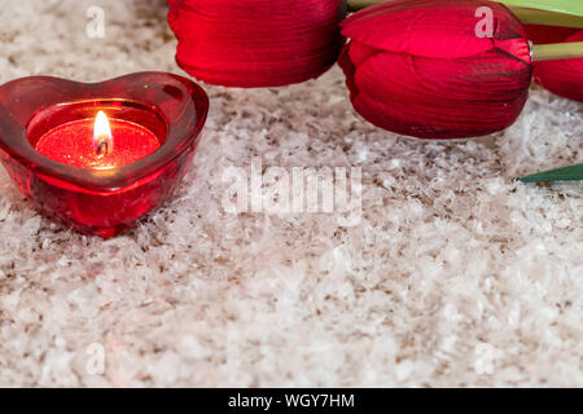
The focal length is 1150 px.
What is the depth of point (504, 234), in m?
0.352
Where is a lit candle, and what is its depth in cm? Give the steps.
Position in the image: (97, 142)
Opposite edges: (36, 144), (158, 141)
Size in pixels = √((158 − 36)² + (144 − 141)²) = 122 px
True size ≈ 3.7 cm
Distance = focal length × true size / size in pixels = 1150 × 3.7 / 122 = 34.9 cm
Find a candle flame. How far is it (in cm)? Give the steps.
Position in the image: (102, 135)
Opposite edges: (101, 111), (104, 154)
Size in pixels = √((104 − 101)² + (154 − 111)²) = 43 px
True size ≈ 1.3 cm
Distance = focal length × true size / size in pixels = 1150 × 1.3 / 43 = 34.8 cm
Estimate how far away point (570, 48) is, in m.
0.368
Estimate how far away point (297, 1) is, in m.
0.370
